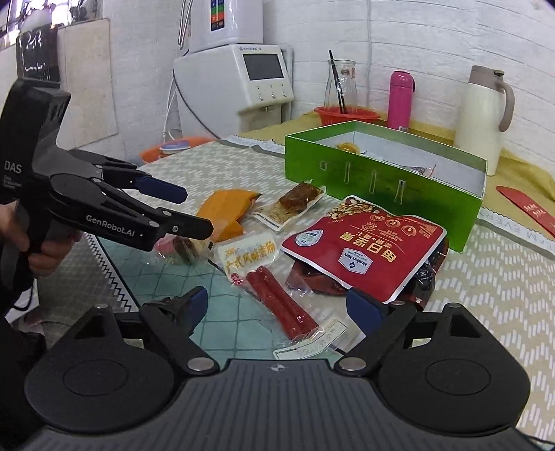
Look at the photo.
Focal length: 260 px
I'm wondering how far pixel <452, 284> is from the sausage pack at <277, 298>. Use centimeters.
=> 16.8 cm
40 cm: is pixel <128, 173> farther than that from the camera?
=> no
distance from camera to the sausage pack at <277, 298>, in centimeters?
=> 20.0 cm
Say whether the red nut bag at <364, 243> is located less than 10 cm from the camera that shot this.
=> no
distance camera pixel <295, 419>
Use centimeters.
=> 3.9 cm
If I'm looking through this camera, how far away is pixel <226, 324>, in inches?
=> 7.2 in
